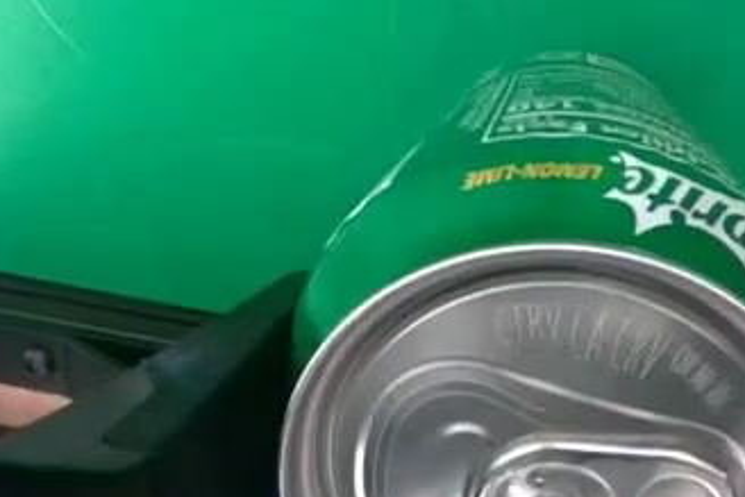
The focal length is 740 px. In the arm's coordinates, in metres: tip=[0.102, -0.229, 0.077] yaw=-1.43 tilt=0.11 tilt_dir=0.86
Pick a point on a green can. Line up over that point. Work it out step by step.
Green can: pixel (568, 375)
Spot straight below the gripper: (546, 305)
Gap right in the picture ≈ 0.002 m
Gap up in the picture ≈ 0.011 m, after correcting for the viewing angle (in raw pixels, the point is below the landing spot)
Picture right, in the arm's axes = (cos(yaw), sin(yaw)) = (cos(-1.43), sin(-1.43)) = (0.140, -0.990)
Picture up, in the arm's axes = (-sin(yaw), cos(yaw)) = (0.990, 0.140)
Move = gap right * picture right + gap up * picture up = 0.002 * (0.140, -0.990) + 0.011 * (0.990, 0.140) = (0.011, 0.000) m
New position = tip + move = (0.102, -0.229) + (0.011, 0.000) = (0.113, -0.229) m
Distance to move = sqrt(0.011^2 + 0.000^2) = 0.011 m
Lined up before the move (within 0.02 m)? 0.011 < 0.02, so yes
